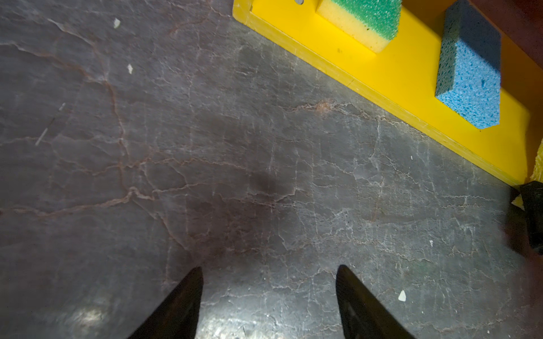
Q: How far is the blue sponge at <468, 74> from the end effector fingertips? Write numbers in words.
A: eleven inches
Q: Still short of the yellow base board at <393, 76> after the jaws advance 12 inches straight ahead?
A: no
Q: Where's the green-topped rectangular sponge at <368, 19> relative to you, gripper frame, all three ways? Write numbers in words.
A: three inches to the right, five inches up, five inches forward
Q: which way to nudge the arm for the yellow base board at <393, 76>, left or right
A: right
Q: In this camera frame, is the yellow base board at <393, 76> above or below where the gripper is pointing, i.e. should it move up or down?
A: up
